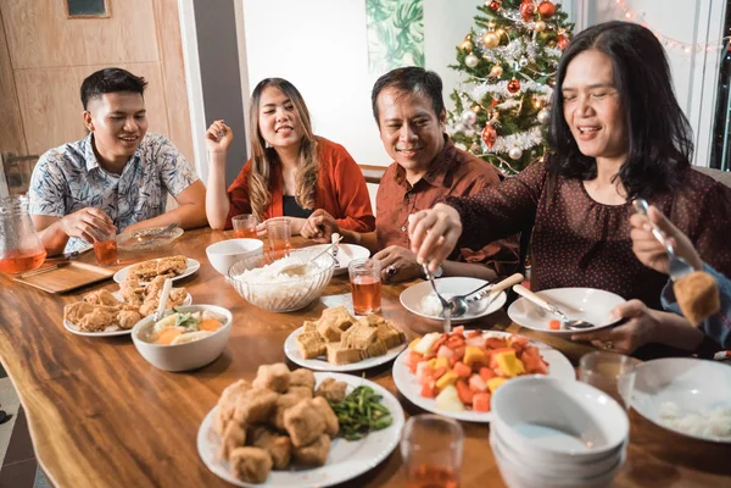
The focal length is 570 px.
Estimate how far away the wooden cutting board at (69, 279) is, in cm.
184.7
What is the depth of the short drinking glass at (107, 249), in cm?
197.9
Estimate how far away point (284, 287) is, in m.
1.492
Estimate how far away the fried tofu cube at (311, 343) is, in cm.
121.0
